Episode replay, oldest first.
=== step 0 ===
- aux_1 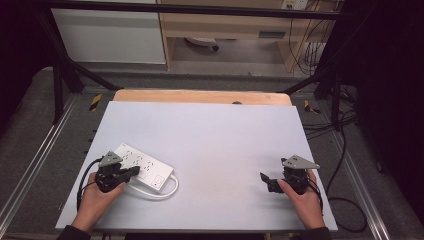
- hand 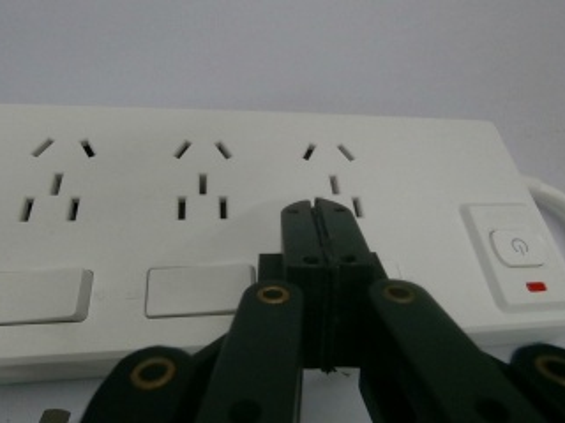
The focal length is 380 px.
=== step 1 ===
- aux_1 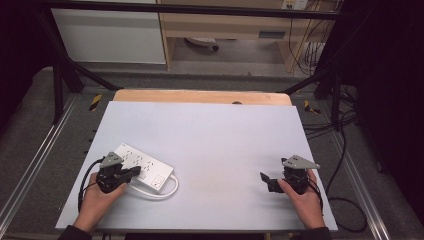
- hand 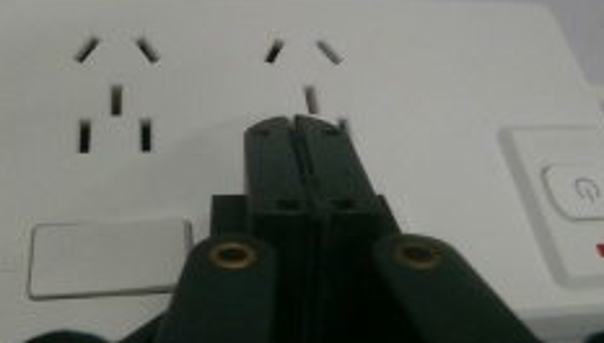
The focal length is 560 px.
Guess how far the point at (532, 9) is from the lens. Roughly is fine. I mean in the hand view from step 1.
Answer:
6 in
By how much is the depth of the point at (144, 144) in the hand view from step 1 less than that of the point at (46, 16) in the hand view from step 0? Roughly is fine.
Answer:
3 in
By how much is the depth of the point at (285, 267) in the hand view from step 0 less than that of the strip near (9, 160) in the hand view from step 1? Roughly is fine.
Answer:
1 in
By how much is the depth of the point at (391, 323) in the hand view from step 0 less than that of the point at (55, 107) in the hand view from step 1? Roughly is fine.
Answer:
2 in
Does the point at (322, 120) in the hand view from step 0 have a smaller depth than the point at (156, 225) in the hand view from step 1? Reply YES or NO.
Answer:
NO
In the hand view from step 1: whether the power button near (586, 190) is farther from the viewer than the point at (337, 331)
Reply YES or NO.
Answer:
YES
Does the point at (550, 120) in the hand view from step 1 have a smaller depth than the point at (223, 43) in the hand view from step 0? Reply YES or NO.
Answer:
YES
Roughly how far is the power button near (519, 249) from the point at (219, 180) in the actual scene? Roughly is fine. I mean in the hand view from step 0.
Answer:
4 in
